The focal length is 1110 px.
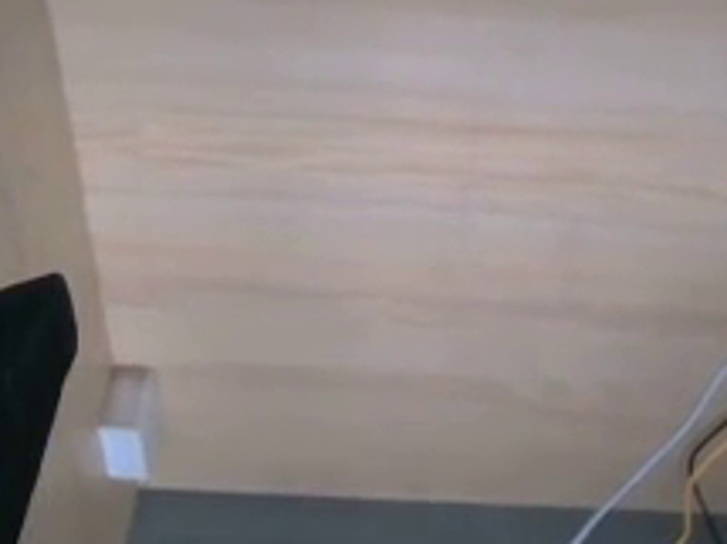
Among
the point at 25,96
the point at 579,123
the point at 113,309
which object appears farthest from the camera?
the point at 113,309

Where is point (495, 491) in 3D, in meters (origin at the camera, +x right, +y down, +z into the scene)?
(0.156, 0.251, 1.266)

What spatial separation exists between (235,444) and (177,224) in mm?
303

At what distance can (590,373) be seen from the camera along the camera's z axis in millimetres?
1134

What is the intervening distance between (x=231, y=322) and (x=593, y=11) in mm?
449

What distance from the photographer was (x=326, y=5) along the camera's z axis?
869 mm

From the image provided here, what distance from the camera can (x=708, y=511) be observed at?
4.122ft

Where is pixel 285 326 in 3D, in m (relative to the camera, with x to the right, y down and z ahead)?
(-0.068, 0.054, 1.097)

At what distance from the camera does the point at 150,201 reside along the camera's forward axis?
3.275 feet

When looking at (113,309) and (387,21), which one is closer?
(387,21)

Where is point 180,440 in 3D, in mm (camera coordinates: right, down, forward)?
(-188, 183, 1218)

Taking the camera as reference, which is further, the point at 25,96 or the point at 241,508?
the point at 241,508

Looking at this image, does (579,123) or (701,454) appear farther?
(701,454)

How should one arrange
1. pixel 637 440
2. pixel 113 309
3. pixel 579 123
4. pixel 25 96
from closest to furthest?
pixel 25 96 < pixel 579 123 < pixel 113 309 < pixel 637 440

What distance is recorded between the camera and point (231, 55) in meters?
0.90

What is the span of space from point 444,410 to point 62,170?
464mm

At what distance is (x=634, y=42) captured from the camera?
88.1 centimetres

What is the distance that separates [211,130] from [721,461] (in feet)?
2.15

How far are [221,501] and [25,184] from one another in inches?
21.41

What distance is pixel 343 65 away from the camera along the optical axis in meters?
0.90

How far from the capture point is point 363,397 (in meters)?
1.17

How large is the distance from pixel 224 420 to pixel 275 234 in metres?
0.27

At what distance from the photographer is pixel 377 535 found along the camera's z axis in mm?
1242
